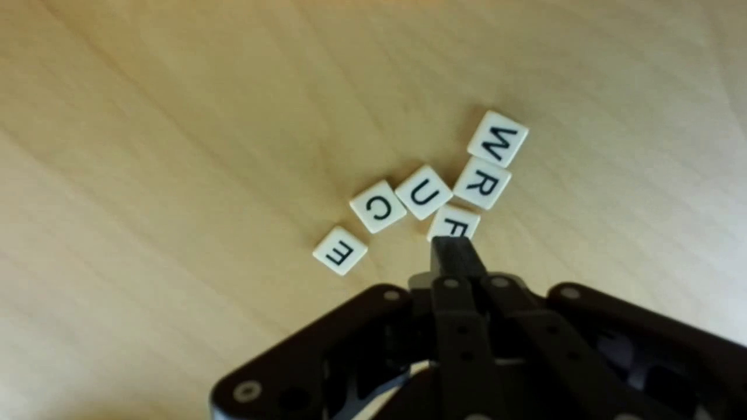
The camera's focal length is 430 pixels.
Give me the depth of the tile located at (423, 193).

18.1 cm.

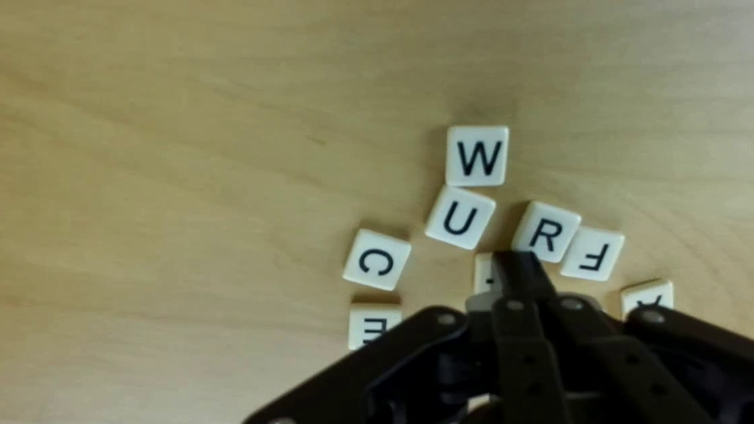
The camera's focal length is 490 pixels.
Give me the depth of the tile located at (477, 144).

15.0 cm.

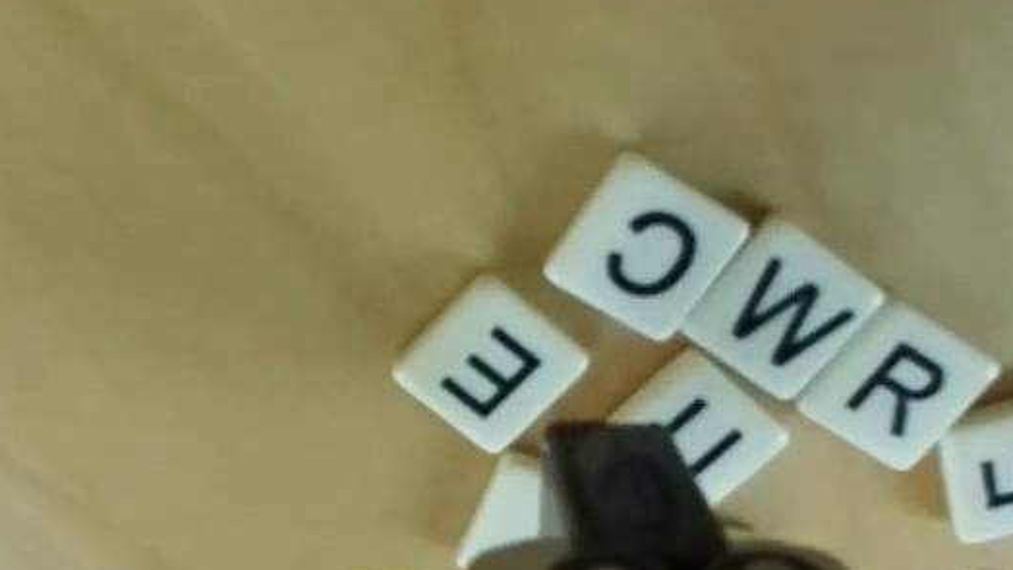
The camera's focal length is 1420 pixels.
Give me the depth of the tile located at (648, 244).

17.2 cm.

